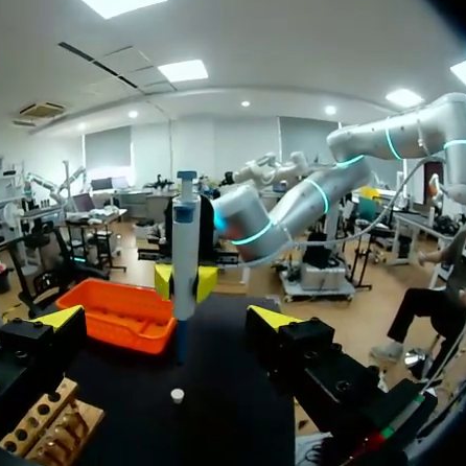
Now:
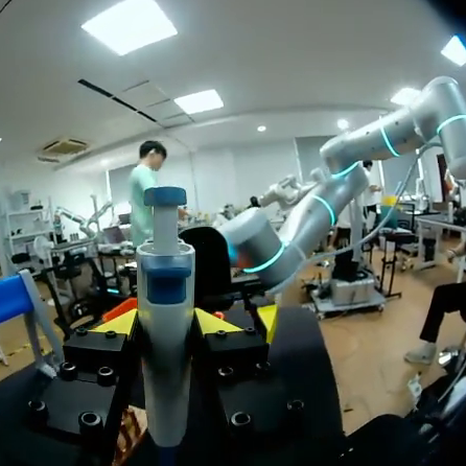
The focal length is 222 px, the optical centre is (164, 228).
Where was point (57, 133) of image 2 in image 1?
[35, 96]
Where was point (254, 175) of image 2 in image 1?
[233, 149]
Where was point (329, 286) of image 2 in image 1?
[299, 270]
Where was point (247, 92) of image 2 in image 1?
[234, 67]
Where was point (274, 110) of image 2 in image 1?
[260, 87]
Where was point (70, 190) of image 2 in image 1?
[44, 154]
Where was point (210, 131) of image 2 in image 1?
[192, 101]
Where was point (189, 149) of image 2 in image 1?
[169, 118]
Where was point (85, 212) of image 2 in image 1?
[56, 178]
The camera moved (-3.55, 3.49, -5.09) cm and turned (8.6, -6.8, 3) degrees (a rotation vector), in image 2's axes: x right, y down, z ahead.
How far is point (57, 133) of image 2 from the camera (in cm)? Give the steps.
Match in image 1: (35, 96)
Lens distortion: too large to triangulate
Depth ≈ 313.1 cm
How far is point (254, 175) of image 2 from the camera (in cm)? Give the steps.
Match in image 1: (233, 149)
Lens distortion: too large to triangulate
Depth ≈ 476.6 cm
